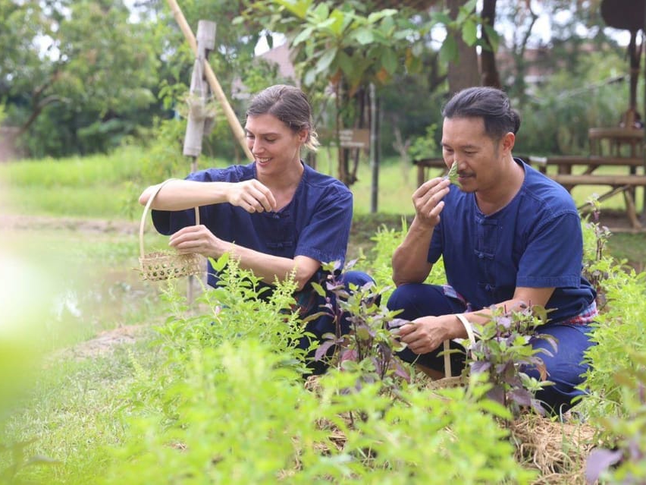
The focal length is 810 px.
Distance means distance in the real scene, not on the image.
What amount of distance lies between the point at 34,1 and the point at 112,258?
5.71 metres

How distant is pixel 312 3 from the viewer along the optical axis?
6695 mm

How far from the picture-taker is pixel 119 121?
19513 mm

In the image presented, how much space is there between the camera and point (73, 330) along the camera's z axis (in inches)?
204

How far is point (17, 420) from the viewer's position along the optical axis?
326 centimetres

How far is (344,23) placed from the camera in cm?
590

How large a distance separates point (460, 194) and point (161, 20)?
525 cm

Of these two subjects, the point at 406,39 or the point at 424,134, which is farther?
the point at 424,134

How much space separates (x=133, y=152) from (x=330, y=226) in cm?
1271

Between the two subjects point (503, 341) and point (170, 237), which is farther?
point (170, 237)

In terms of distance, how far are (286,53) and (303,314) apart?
4152 mm

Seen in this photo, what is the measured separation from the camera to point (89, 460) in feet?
8.46

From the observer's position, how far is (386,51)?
622cm

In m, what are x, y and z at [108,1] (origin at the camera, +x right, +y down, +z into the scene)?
(-4.09, -4.59, 15.41)

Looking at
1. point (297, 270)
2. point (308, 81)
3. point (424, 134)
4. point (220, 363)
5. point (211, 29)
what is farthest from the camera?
point (424, 134)

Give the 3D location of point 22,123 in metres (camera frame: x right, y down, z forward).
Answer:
(-7.09, -2.81, 19.02)

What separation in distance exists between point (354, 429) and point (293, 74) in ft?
17.7

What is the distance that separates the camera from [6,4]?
11.3 meters

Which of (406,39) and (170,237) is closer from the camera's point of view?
(170,237)

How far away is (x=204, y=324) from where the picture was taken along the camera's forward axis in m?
2.26

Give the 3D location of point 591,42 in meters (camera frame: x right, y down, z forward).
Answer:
(6.85, -5.09, 20.67)

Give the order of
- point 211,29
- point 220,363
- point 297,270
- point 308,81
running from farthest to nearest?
point 308,81 > point 211,29 > point 297,270 > point 220,363

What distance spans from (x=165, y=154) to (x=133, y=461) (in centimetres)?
545
